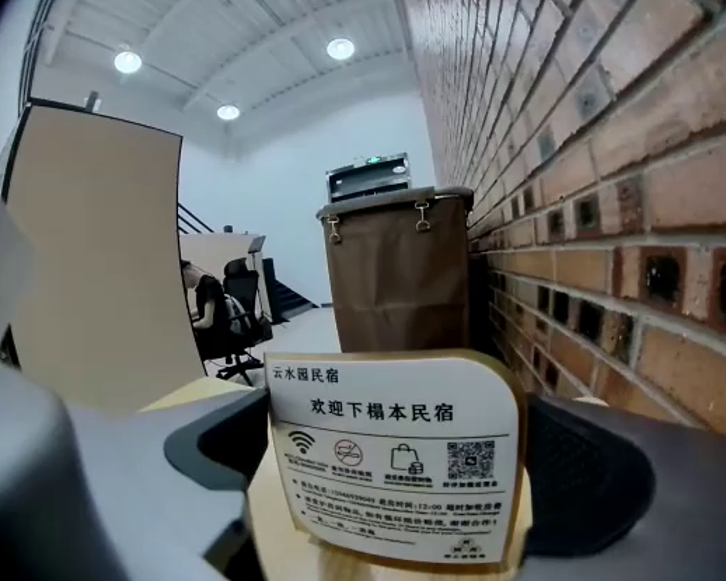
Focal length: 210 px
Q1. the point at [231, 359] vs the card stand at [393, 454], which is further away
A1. The point at [231, 359] is further away.

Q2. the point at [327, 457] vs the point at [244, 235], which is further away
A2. The point at [244, 235] is further away.

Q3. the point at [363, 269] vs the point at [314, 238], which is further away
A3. The point at [314, 238] is further away.

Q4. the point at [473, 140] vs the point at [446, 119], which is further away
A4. The point at [446, 119] is further away.

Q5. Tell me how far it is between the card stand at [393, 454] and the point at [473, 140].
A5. Approximately 34.9 inches.

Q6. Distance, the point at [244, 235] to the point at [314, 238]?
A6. Roughly 66.3 inches in a straight line.

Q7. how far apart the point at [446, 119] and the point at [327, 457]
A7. About 65.3 inches apart.

